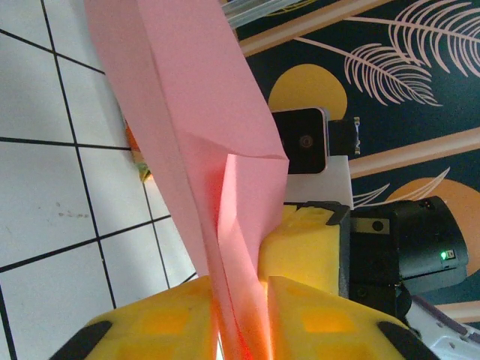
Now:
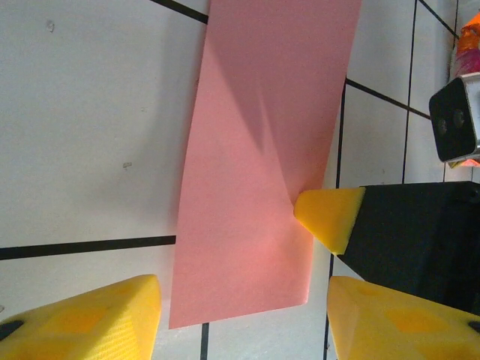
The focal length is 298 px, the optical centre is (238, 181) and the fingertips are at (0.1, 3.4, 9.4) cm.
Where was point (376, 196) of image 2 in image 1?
out of view
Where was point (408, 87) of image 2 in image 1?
[70, 127]
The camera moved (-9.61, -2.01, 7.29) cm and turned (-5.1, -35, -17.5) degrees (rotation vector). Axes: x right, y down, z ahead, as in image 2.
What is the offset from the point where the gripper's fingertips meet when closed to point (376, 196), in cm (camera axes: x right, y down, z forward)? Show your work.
Match in image 1: out of view, so can't triangulate
Depth ≈ 13.2 cm
Right of the camera = (x − centre x) × depth / focal length = (376 − 238) × 13.2 / 298 = 6.1 cm
Down from the camera = (y − centre y) × depth / focal length = (196 − 181) × 13.2 / 298 = 0.7 cm
From the fingertips = (right, down, depth) − fingertips = (6.1, 0.7, 13.2) − (0.1, 3.4, 9.4) = (6.0, -2.7, 3.8) cm
Between the fingers? no
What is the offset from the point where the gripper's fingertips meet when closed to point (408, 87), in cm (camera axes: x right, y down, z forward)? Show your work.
Match in image 1: (70, 127)
Lens distortion: small
Without the rotation = (70, 127) rotated by (5.1, 35, 17.5) degrees = (288, 89)
Shift in x = 288 − 408 = -120 px
Pixels from centre = 288 − 238 = 50 px
Depth = (focal length × move right − pixels from centre × move ahead) / shift = (298 × (-9.61) − 50 × 7.29) / (-120) = (-2863.78 − 364.5) / (-120) = -3228.28 / (-120) = 26.9 cm
Right of the camera ≈ 15.6 cm
Down from the camera ≈ -8.6 cm
From the fingertips = (right, down, depth) − fingertips = (15.6, -8.6, 26.9) − (0.1, 3.4, 9.4) = (15.5, -12.0, 17.5) cm
Between the fingers? no
